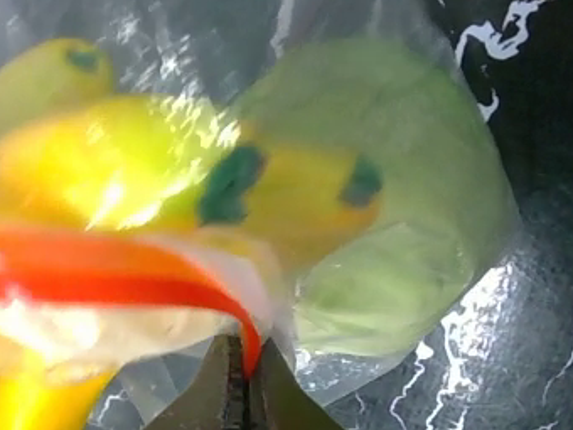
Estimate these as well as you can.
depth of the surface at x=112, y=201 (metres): 0.123
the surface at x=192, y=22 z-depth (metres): 0.279
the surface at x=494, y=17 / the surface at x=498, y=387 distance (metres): 0.144
